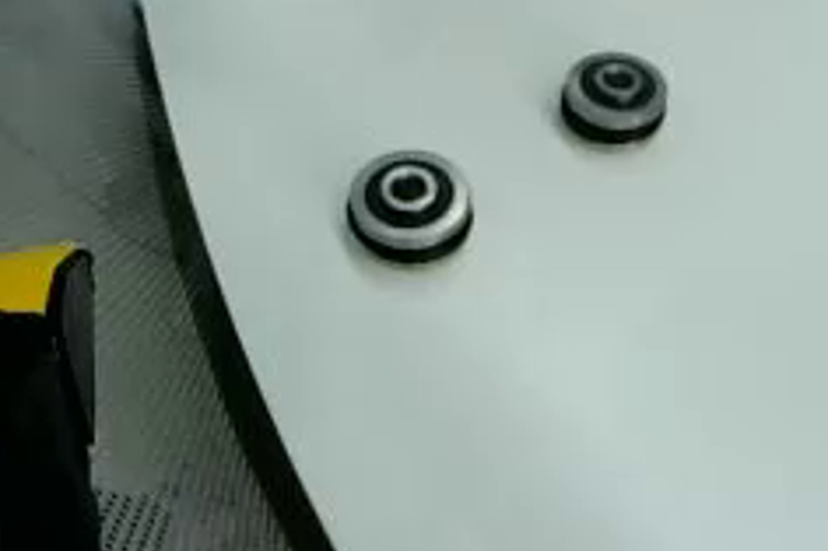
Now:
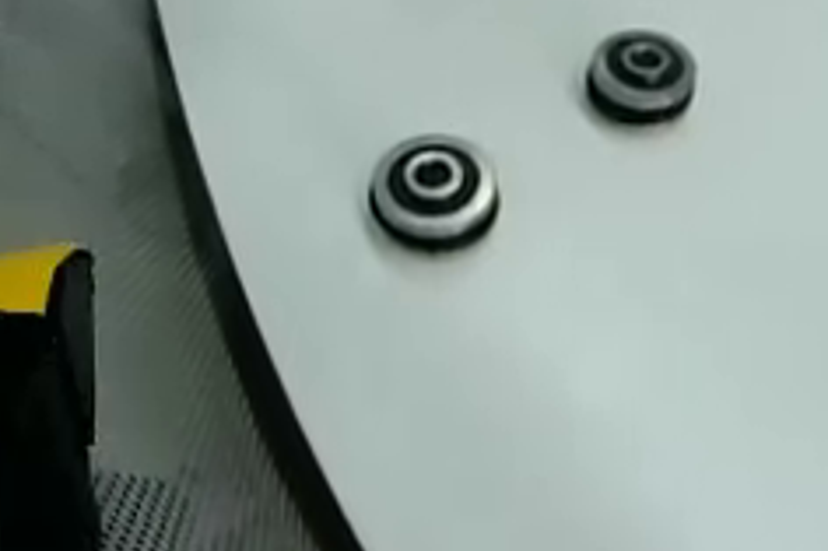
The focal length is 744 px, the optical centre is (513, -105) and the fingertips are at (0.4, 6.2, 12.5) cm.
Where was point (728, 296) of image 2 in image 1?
[702, 310]
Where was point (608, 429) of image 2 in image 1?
[584, 439]
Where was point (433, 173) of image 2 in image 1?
[408, 187]
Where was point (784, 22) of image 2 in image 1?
[759, 44]
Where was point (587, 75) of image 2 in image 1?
[561, 95]
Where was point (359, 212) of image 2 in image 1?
[336, 224]
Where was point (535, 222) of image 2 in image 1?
[509, 238]
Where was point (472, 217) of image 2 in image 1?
[446, 229]
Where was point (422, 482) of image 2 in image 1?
[401, 491]
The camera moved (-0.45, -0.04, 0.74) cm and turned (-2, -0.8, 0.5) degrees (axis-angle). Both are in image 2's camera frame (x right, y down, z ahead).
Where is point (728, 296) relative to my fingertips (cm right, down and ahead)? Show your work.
Same point in image 1: (702, 310)
Lens distortion: too large to triangulate
Estimated depth ~ 21.2 cm
Right of the camera ~ 7.1 cm
Down from the camera ~ 13.2 cm
Offset = (right, down, depth) - fingertips = (7.1, 13.2, 21.2) - (0.4, 6.2, 12.5) = (6.7, 7.0, 8.7) cm
Between the fingers? no
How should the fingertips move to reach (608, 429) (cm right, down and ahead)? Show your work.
Same point in image 1: (584, 439)
Lens distortion: too large to triangulate
Estimated depth ~ 17.3 cm
Right of the camera ~ 2.8 cm
Down from the camera ~ 15.4 cm
Offset = (right, down, depth) - fingertips = (2.8, 15.4, 17.3) - (0.4, 6.2, 12.5) = (2.4, 9.2, 4.8) cm
Between the fingers? no
